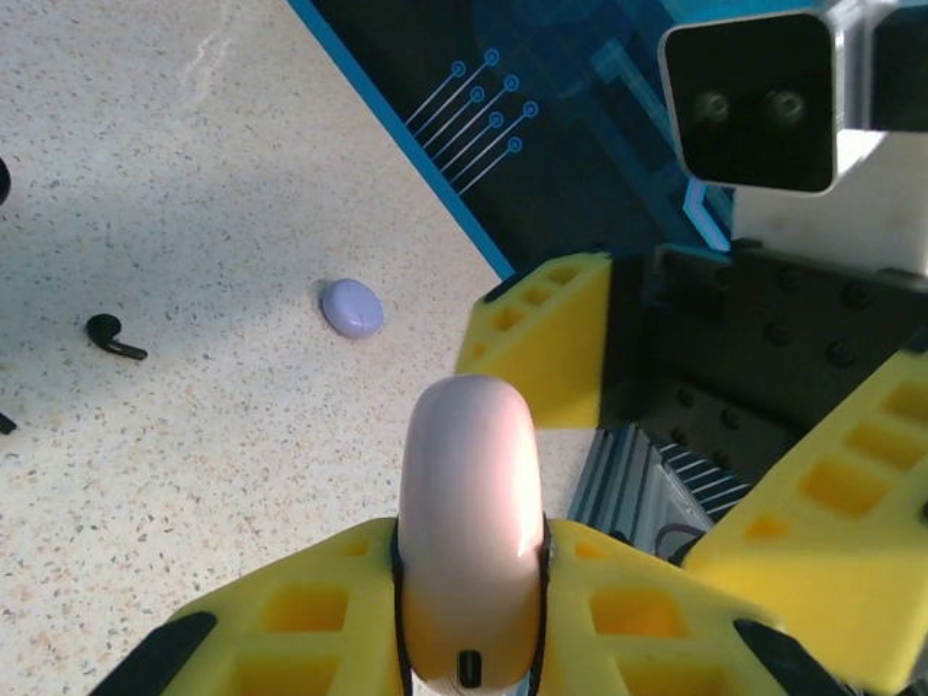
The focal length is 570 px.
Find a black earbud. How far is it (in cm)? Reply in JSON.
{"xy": [105, 326], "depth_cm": 28.8}
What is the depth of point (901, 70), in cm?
11.2
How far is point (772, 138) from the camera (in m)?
0.130
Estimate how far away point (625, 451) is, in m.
0.682
